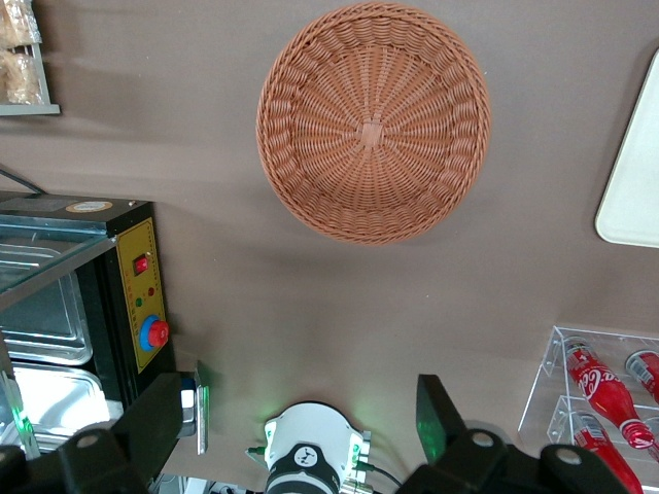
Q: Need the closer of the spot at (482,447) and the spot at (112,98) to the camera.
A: The spot at (482,447)
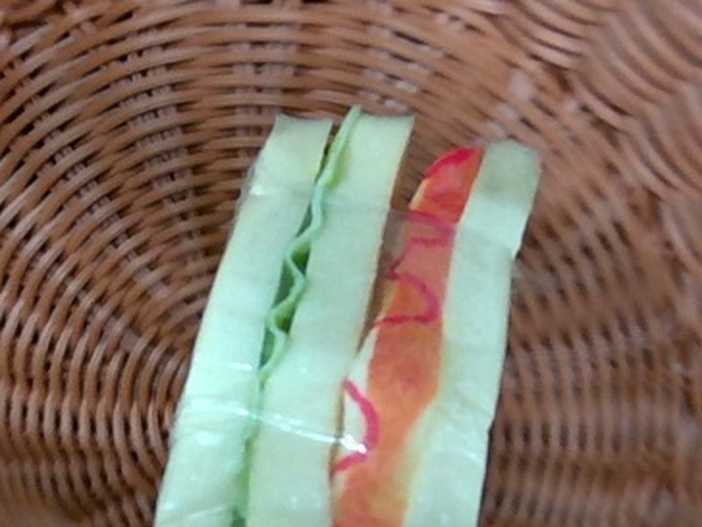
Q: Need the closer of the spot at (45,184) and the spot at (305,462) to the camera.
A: The spot at (305,462)
